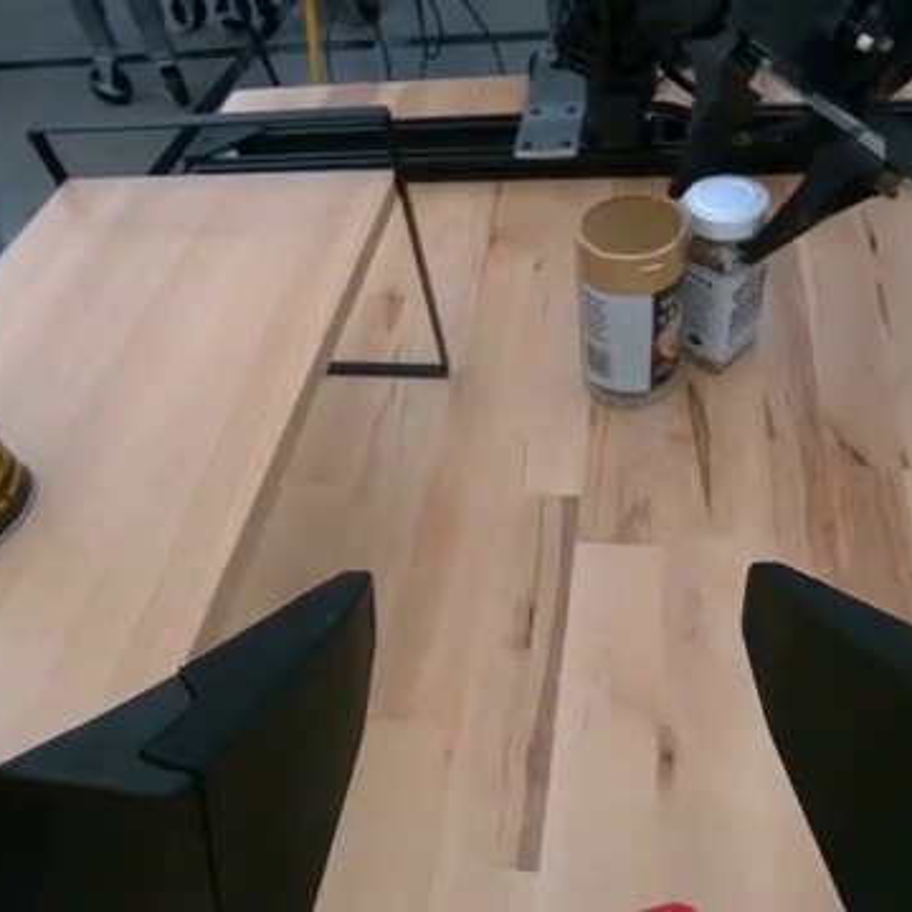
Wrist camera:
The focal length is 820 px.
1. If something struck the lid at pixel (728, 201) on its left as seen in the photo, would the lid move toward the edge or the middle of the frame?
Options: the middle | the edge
the edge
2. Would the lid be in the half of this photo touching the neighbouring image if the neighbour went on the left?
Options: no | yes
no
